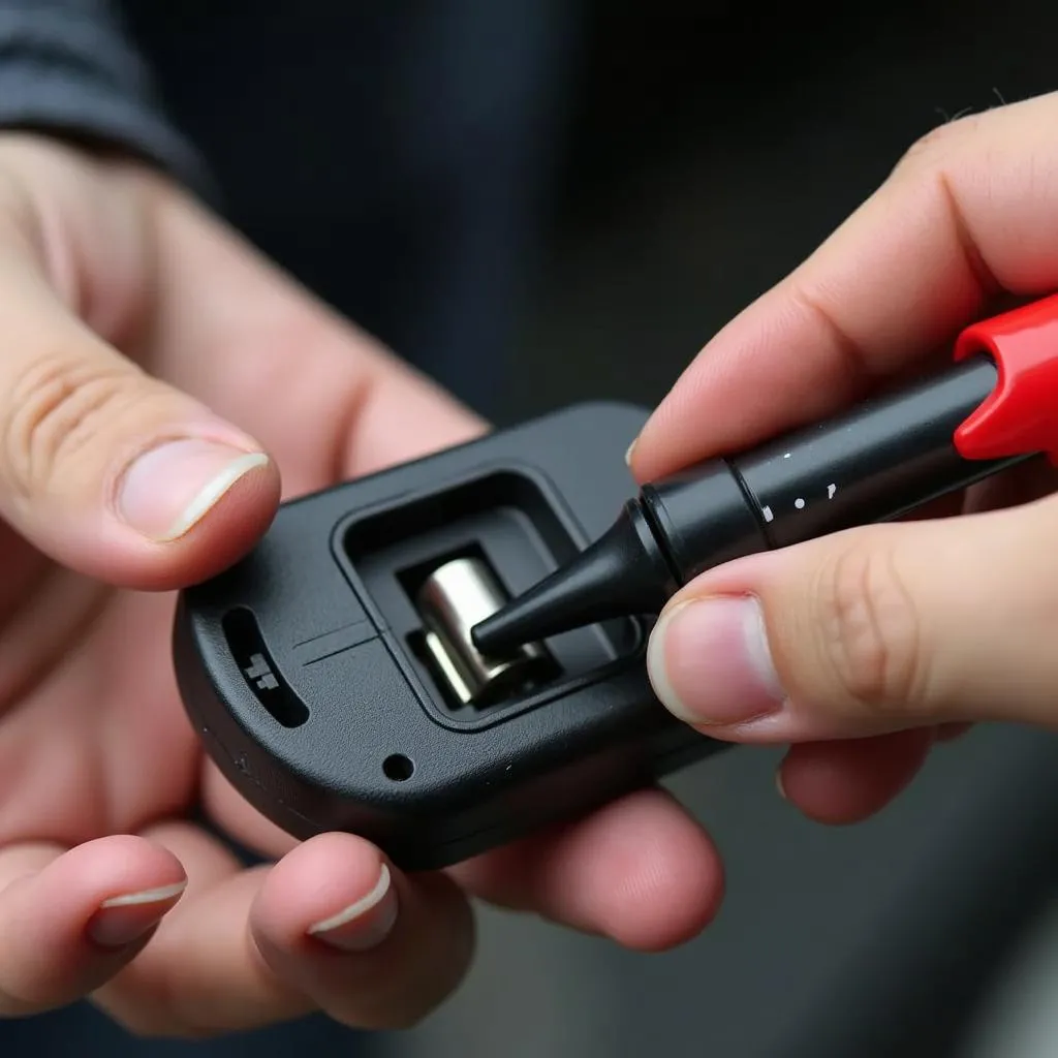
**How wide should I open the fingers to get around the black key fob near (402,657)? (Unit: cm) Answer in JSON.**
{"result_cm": 4.3}

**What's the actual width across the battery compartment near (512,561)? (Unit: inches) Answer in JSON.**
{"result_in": 1.1}

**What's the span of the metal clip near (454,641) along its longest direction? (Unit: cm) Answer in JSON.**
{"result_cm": 1.6}

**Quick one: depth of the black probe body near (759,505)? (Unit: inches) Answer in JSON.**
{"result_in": 8.3}

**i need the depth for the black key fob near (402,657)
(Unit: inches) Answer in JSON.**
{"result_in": 8.7}

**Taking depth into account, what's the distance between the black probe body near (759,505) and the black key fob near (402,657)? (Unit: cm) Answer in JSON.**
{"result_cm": 4.3}

